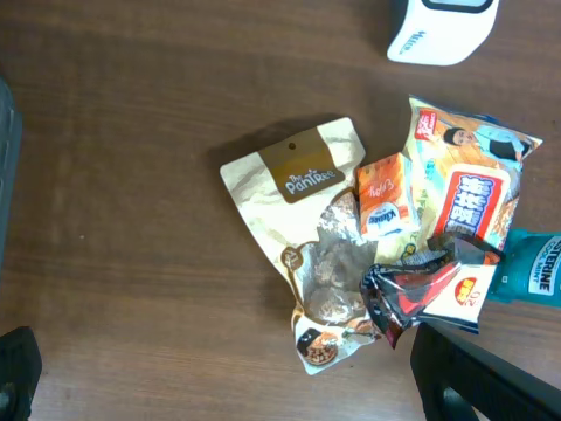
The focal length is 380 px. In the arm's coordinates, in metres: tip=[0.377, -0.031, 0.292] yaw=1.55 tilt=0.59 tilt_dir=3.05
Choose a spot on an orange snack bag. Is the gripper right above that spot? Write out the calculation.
Orange snack bag: at (389, 218)
Where the gripper would land: (213, 281)
Offset right in the image ≈ 0.162 m
Offset up in the image ≈ 0.061 m
Image right, in the arm's axes = (cos(yaw), sin(yaw)) = (cos(1.55), sin(1.55)) = (0.021, 1.000)
Image up, in the arm's axes = (-sin(yaw), cos(yaw)) = (-1.000, 0.021)
Move = offset right · image right + offset up · image up = 0.162 · (0.021, 1.000) + 0.061 · (-1.000, 0.021) = (-0.058, 0.163) m
New position = tip + move = (0.377, -0.031) + (-0.058, 0.163) = (0.319, 0.132) m
Length of the move = √((-0.058)² + 0.163²) = 0.173 m
Lined up (within 0.02 m)? 0.173 ≥ 0.02, so no
